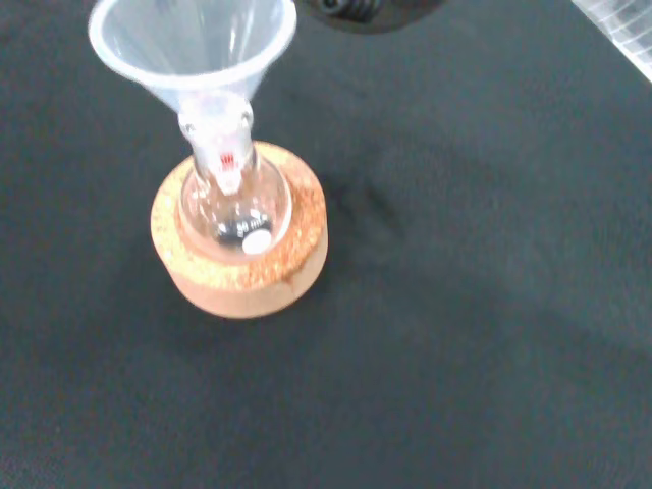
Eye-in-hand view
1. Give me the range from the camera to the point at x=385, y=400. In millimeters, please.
Roughly 270 millimeters.
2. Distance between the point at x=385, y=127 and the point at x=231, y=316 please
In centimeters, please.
I get 13.6 centimeters.
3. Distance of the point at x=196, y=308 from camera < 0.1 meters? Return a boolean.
false
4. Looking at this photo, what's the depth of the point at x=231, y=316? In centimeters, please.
Somewhere near 28.8 centimeters.
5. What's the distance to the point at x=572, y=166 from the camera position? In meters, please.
It's about 0.328 meters away.
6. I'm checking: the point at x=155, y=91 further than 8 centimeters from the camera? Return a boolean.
true
